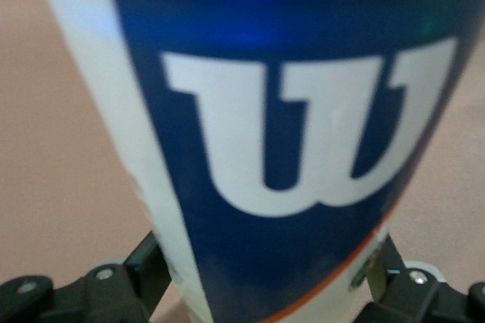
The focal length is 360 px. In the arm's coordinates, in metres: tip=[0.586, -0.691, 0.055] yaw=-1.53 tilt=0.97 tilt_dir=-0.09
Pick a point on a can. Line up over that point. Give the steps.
Can: at (270, 37)
Going straight down, the gripper lands at: (272, 246)
Gap right in the picture ≈ -0.015 m
Gap up in the picture ≈ -0.022 m, after correcting for the viewing angle (in raw pixels, the point is above the landing spot)
Picture right, in the arm's axes = (cos(yaw), sin(yaw)) = (cos(-1.53), sin(-1.53)) = (0.041, -0.999)
Picture up, in the arm's axes = (-sin(yaw), cos(yaw)) = (0.999, 0.041)
Move = gap right × picture right + gap up × picture up = -0.015 × (0.041, -0.999) + (-0.022) × (0.999, 0.041) = (-0.023, 0.014) m
Goal = tip + move = (0.586, -0.691) + (-0.023, 0.014) = (0.563, -0.677) m
Length of the move = √((-0.023)² + 0.014²) = 0.027 m
Lined up to begin with (within 0.02 m)? 0.027 ≥ 0.02, so no
